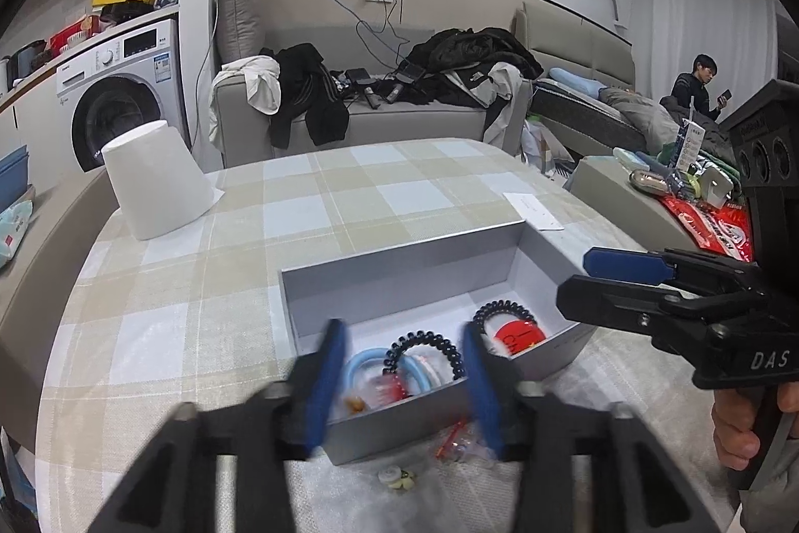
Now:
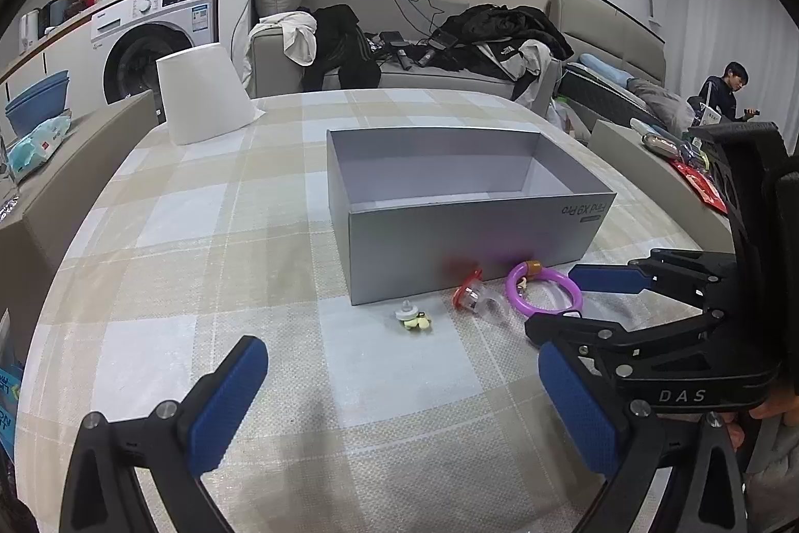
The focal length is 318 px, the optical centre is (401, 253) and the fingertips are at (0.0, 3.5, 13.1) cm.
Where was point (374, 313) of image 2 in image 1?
[357, 472]
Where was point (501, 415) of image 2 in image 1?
out of view
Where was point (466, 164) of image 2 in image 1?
[445, 266]
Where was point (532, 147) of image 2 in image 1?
[517, 237]
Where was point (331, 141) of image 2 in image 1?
[281, 280]
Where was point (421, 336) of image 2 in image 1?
[406, 493]
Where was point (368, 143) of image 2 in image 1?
[326, 274]
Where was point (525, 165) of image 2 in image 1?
[510, 254]
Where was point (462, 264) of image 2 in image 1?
[445, 418]
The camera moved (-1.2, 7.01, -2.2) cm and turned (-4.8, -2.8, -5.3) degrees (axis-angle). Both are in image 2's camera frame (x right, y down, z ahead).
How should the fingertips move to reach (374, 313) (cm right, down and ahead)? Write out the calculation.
Match in image 1: (357, 472)
Lens distortion: too large to triangulate
Depth by eye ≈ 17.2 cm
Right of the camera = (x - centre x) · depth / focal length = (374 - 401) · 17.2 / 318 = -1.5 cm
Down from the camera = (y - centre y) · depth / focal length = (313 - 253) · 17.2 / 318 = 3.2 cm
From the fingertips = (right, down, depth) - fingertips = (-1.5, 3.2, 17.2) - (0.0, 3.5, 13.1) = (-1.5, -0.3, 4.1) cm
Would closing now pinch that exact spot? no
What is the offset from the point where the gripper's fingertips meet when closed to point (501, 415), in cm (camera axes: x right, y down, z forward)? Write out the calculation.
Match in image 1: out of view, so can't triangulate
Depth by eye ≈ 13.3 cm
Right of the camera ≈ 4.9 cm
Down from the camera ≈ 7.8 cm
From the fingertips = (right, down, depth) - fingertips = (4.9, 7.8, 13.3) - (0.0, 3.5, 13.1) = (4.9, 4.3, 0.2) cm
Would closing now pinch that exact spot? no
